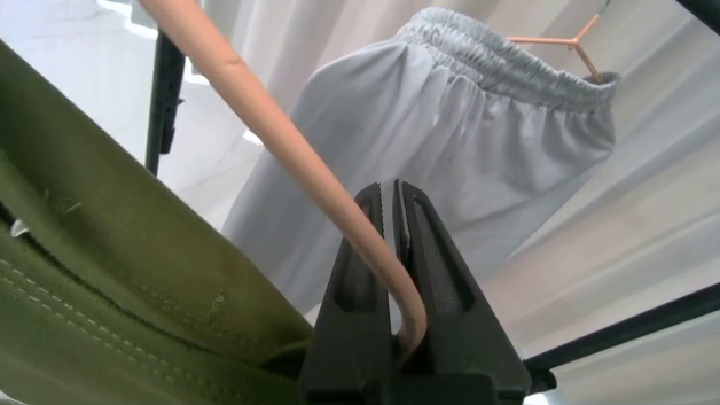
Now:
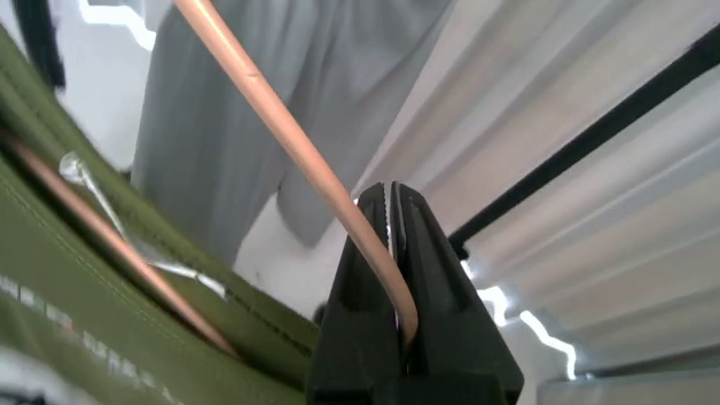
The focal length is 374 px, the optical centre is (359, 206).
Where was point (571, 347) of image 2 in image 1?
out of view
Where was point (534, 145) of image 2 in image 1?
[599, 251]
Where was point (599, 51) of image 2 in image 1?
[677, 170]
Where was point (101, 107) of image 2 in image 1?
[177, 161]
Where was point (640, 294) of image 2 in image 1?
out of view
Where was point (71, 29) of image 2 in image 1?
hidden
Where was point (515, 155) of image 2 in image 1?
[577, 258]
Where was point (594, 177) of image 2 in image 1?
[664, 293]
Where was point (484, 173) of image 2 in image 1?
[541, 272]
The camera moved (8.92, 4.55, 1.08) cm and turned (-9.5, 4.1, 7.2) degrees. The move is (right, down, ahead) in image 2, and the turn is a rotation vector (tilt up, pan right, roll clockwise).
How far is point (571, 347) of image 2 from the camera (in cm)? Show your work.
In image 1: out of view, so can't triangulate
Estimated depth ≈ 151.6 cm
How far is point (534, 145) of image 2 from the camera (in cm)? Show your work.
In image 1: (599, 251)
Lens distortion: small
Without the rotation = (599, 251) rotated by (9.5, -4.1, -7.2) degrees = (563, 161)
Shift in x = 563 - 534 = 29 px
Pixels from centre = 563 - 359 = 204 px
Depth = (focal length · move right - pixels from centre · move ahead) / shift = (374 · 8.92 - 204 · 1.08) / 29 = (3336.08 - 220.32) / 29 = 3115.76 / 29 = 107.4 cm
